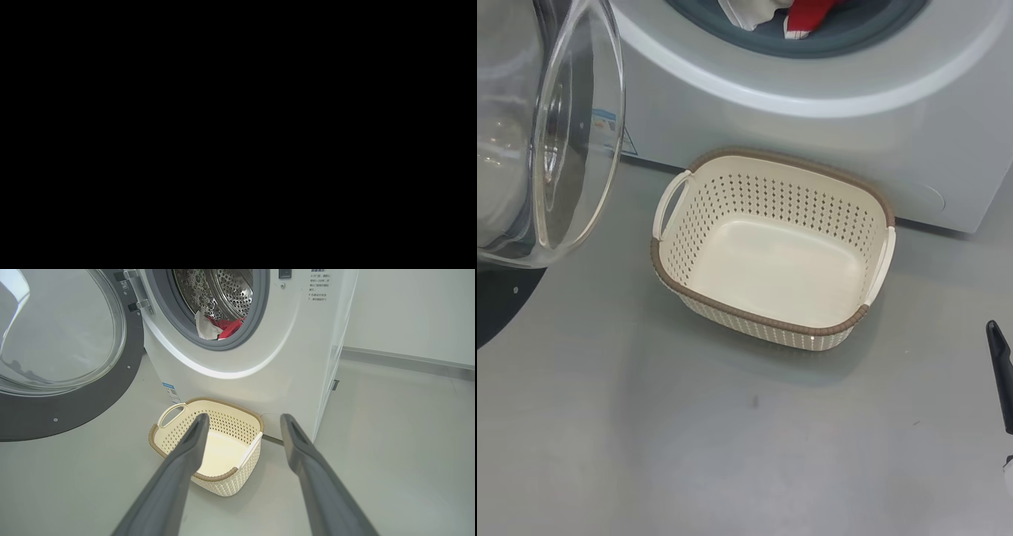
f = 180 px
Is the spot at <112, 430> less than 200 cm out from the lens? Write 1 for yes and 0 for no.
Answer:
1
Depth to the washing machine at <260, 380>, please. (Unit: cm)
Answer:
approximately 47.0 cm
I'd like the distance from the camera to the spot at <174, 372>. (Unit: cm)
Answer:
approximately 62.6 cm
Next: the spot at <435, 408> or the basket at <223, 488>, which is closer to the camera?
Answer:
the basket at <223, 488>
Depth to the spot at <142, 386>, please. (Unit: cm)
Answer:
approximately 103.0 cm
Estimate, in the real 3D scene, the distance from the washing machine at <260, 380> to the basket at <223, 488>. (Unit: cm)
Answer:
approximately 28.7 cm
